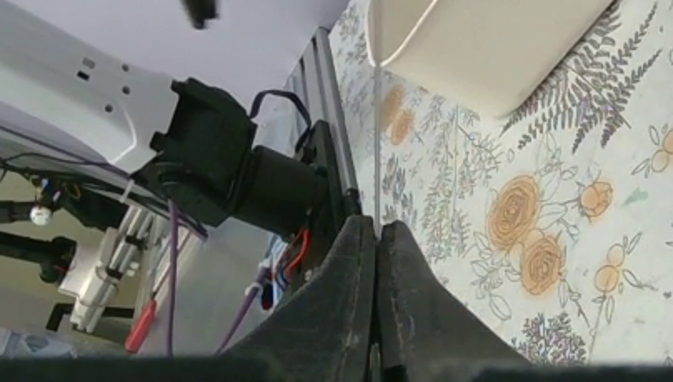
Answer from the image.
[request] What's the camera depth reading for the point at (15, 129)? No need to be exact.
[reply] roughly 867 mm
[request] Hey, which is nearer the camera, the point at (255, 25) or the point at (327, 150)?
[reply] the point at (327, 150)
[request] What's the difference between how far the point at (665, 185) is and how far the point at (423, 347) is from the camera? No need to be exact.
[reply] roughly 194 mm
[request] Looking at this photo, what's the depth of the point at (512, 319)? No need to be exact.
[reply] roughly 328 mm
